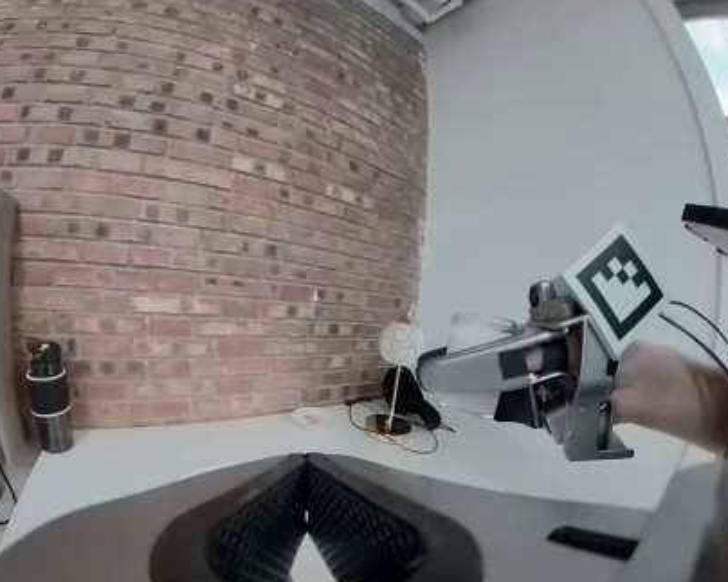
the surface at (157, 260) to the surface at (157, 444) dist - 47 cm
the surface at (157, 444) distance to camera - 47 cm
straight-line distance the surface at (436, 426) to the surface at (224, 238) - 90 cm
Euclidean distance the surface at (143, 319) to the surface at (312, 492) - 68 cm
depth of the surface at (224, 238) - 67 cm
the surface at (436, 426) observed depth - 88 cm
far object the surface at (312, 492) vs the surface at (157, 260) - the surface at (157, 260)
